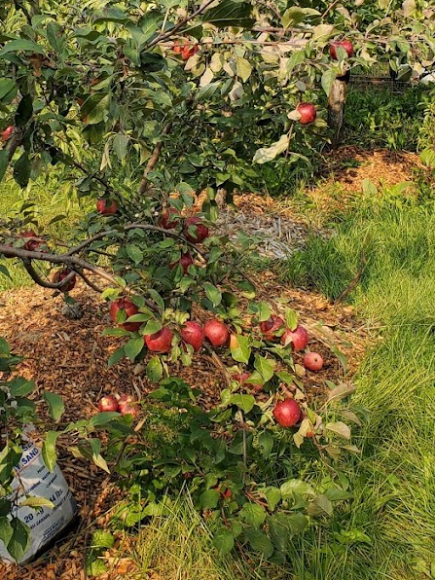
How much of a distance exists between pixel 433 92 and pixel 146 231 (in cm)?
426

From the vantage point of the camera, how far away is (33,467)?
233cm

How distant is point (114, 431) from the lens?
2.04 m

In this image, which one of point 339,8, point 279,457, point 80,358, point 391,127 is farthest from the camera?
point 391,127

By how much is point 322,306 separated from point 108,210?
5.91ft

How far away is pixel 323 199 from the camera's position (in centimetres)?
564

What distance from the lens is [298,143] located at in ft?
16.2

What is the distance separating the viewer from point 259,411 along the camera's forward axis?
2.25 metres

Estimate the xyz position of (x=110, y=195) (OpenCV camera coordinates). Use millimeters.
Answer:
(-305, -269, 2233)

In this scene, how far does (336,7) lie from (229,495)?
1.44 m

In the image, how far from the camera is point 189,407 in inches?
102

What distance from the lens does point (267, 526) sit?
92.4 inches

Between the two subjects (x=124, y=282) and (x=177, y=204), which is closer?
(x=124, y=282)

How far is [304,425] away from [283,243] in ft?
9.77

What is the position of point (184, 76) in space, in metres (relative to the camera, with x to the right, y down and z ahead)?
(-0.09, -0.61, 2.20)

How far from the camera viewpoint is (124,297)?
1905mm

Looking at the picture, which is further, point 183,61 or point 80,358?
point 80,358

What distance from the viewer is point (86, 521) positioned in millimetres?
2590

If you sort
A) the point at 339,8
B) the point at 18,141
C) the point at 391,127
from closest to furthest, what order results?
the point at 18,141 → the point at 339,8 → the point at 391,127

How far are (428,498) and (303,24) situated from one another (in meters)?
1.62

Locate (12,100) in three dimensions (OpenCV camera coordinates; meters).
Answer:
(-0.41, -0.37, 1.52)

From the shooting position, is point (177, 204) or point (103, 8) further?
point (177, 204)

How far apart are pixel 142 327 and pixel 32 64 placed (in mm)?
675
